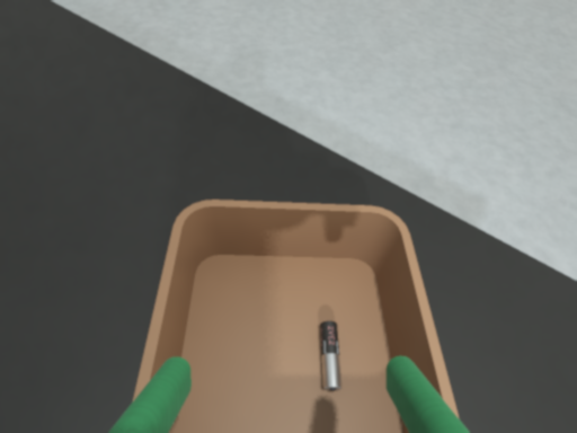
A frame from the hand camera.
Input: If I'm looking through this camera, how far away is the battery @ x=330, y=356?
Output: Roughly 274 millimetres
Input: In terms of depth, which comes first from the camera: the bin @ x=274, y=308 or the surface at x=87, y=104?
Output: The bin @ x=274, y=308
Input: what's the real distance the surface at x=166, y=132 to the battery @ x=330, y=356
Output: Roughly 329 millimetres
